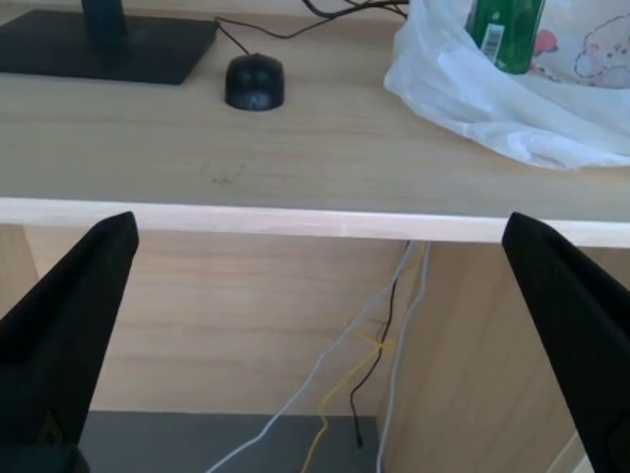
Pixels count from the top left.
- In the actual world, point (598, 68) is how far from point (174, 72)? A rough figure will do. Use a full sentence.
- The estimated distance from point (174, 72) to point (598, 68) is 42 cm.
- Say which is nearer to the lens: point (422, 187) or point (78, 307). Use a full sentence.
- Looking at point (422, 187) and point (78, 307), what sits nearer the lens is point (78, 307).
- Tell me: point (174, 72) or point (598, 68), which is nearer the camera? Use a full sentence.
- Weighing point (174, 72) against point (598, 68) for camera distance, the nearer is point (174, 72).
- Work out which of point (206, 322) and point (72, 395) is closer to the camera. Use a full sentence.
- Comparing point (206, 322) with point (72, 395), the nearer to the camera is point (72, 395).
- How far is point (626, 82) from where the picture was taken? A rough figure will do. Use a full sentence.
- Point (626, 82) is at a depth of 47 cm.
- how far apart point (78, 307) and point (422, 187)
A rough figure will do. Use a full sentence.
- In the real scene, point (78, 307) and point (422, 187) are separated by 25 cm, point to point.
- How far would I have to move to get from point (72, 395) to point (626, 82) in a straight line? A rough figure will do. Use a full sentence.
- A string stretched from point (72, 395) to point (626, 82) would measure 54 cm.
